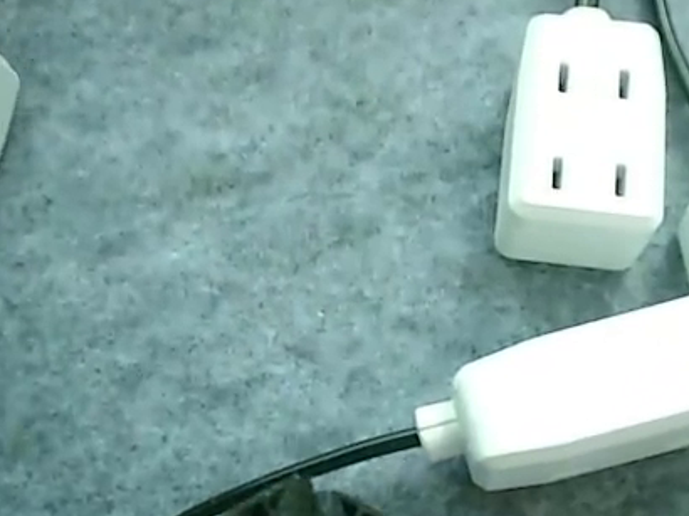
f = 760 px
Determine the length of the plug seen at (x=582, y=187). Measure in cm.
At its longest, the plug seen at (x=582, y=187) measures roughly 5.5 cm.
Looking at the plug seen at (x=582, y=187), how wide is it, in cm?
The plug seen at (x=582, y=187) is approximately 3.0 cm in width.
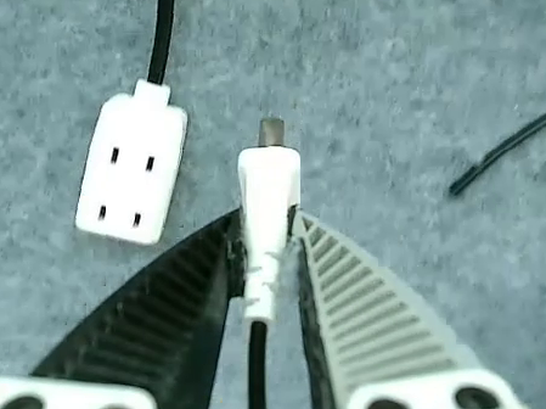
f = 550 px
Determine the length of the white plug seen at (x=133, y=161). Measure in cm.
At its longest, the white plug seen at (x=133, y=161) measures roughly 5.4 cm.
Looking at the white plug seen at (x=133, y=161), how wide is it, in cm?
The white plug seen at (x=133, y=161) is approximately 3.0 cm in width.
